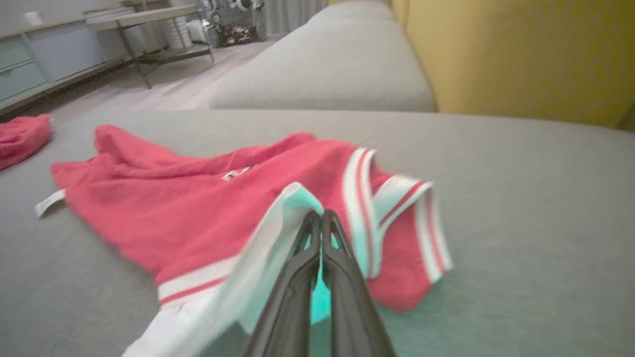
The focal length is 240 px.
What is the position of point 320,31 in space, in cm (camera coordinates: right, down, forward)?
(1.1, -69.2, 99.8)

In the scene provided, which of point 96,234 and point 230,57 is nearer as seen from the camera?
point 96,234

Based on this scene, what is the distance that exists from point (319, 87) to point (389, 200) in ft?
1.559

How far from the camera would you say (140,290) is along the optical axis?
175mm

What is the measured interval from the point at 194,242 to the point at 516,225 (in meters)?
0.247

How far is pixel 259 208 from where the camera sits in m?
0.169

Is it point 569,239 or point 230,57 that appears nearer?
point 569,239

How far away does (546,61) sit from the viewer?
0.371 m

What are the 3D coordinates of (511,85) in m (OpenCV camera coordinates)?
(0.334, -0.196, 0.408)

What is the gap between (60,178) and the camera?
271mm

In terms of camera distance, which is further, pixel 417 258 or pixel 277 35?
pixel 277 35

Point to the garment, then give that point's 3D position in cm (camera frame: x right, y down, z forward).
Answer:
(198, 208), at (-9.2, 0.8, 18.7)

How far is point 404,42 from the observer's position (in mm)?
866

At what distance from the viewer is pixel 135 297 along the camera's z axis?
17.2 centimetres

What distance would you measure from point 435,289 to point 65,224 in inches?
13.14

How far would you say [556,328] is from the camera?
13.8 cm

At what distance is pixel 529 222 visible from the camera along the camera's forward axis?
7.59 inches

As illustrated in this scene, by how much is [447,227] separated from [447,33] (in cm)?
54.8
